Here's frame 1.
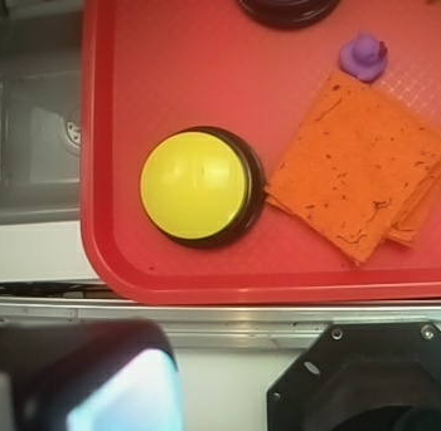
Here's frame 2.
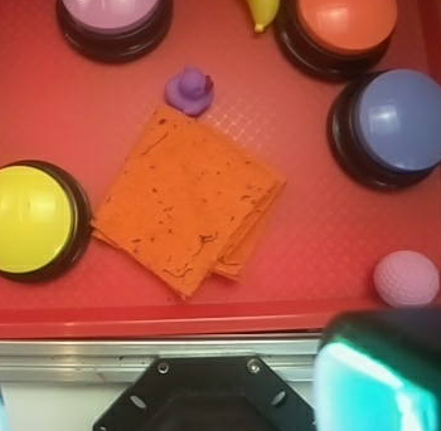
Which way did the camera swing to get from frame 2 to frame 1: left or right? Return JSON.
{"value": "left"}
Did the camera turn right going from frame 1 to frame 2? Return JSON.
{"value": "yes"}
